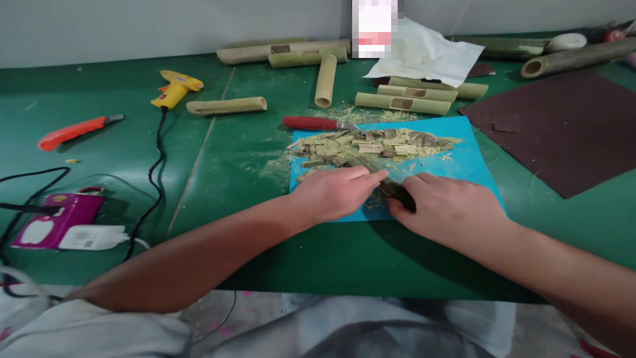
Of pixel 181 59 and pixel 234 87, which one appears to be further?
pixel 181 59

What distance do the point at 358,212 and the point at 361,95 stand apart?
25.8cm

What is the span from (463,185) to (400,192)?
72 mm

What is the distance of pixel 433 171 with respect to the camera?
0.240 metres

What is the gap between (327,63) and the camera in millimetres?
330

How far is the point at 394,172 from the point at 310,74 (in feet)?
1.081

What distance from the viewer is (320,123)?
29.3 cm

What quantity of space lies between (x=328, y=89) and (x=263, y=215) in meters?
0.298

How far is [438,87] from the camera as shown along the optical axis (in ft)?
0.847

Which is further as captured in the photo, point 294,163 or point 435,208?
point 294,163

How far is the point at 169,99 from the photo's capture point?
1.331ft

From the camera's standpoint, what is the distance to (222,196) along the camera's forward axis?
309 millimetres

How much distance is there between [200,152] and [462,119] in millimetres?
462

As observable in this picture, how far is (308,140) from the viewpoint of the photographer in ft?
1.001

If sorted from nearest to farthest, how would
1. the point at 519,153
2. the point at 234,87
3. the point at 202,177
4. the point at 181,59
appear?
the point at 519,153, the point at 202,177, the point at 234,87, the point at 181,59

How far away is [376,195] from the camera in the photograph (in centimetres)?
24.6

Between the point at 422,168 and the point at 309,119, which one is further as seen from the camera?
the point at 309,119

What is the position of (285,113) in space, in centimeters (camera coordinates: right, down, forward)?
(-6.0, -16.6, 34.5)

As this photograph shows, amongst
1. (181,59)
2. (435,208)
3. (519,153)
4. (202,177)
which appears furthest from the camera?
(181,59)

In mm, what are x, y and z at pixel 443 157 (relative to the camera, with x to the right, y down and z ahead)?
(193, -43, 242)

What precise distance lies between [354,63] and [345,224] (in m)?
0.428

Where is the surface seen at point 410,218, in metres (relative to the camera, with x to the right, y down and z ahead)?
(0.102, 0.058, 0.184)

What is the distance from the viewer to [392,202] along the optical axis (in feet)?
0.693
